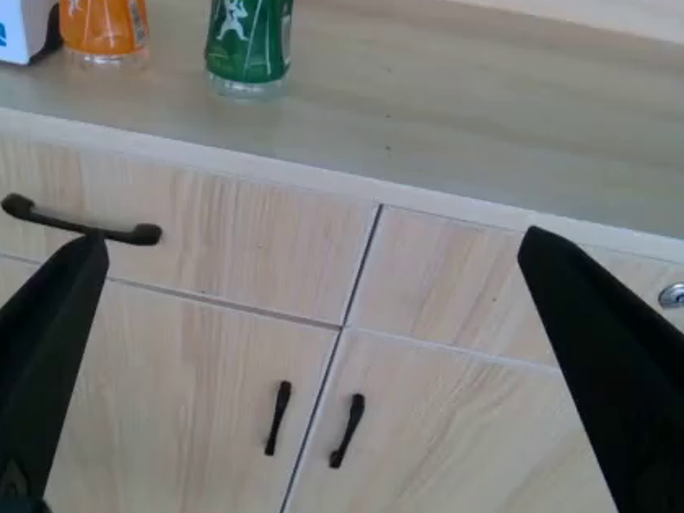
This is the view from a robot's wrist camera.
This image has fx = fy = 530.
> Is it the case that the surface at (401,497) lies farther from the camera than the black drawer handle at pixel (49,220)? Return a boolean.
True
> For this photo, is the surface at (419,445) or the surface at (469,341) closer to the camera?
surface at (469,341)
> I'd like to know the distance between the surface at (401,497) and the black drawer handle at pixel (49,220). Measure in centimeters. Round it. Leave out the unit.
57
